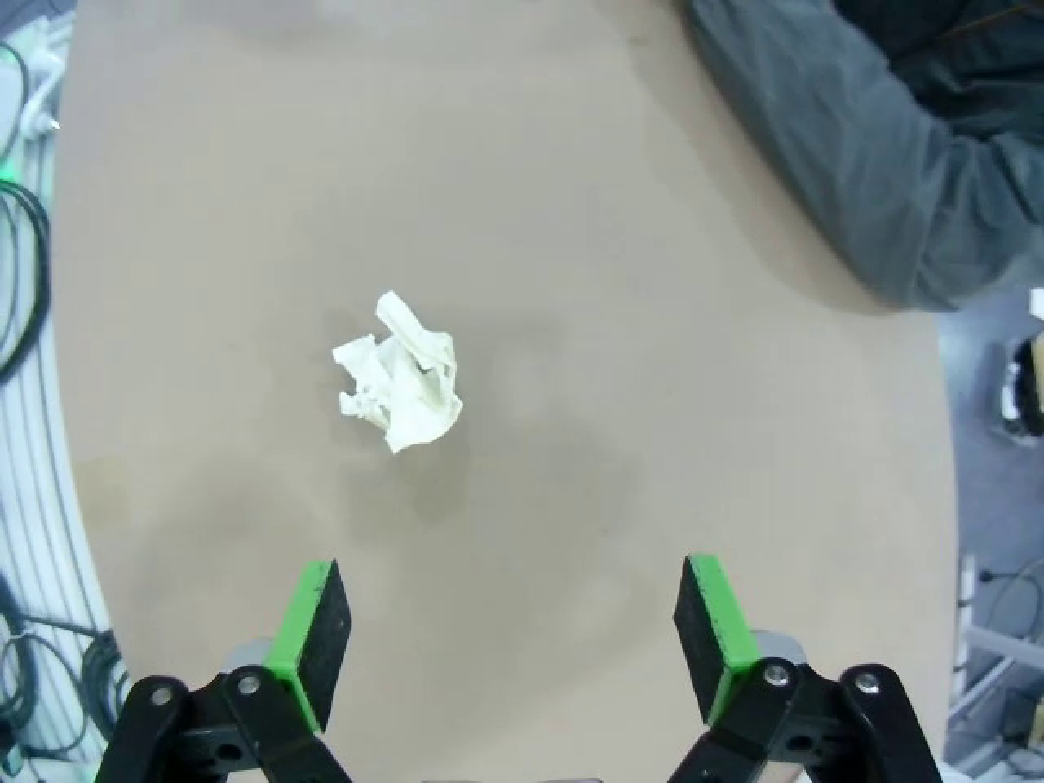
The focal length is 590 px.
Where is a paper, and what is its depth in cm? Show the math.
Location: (403, 374)
Edges: (352, 341), (456, 420)
Size in the image = sqrt((456 - 352)^2 + (420 - 341)^2) = 131 px
True size: about 6.9 cm
Distance from the camera = focal length * true size / size in the image = 590 * 6.9 / 131 = 31.1 cm
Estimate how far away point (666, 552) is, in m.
0.332
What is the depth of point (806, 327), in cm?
34.4
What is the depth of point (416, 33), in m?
0.318
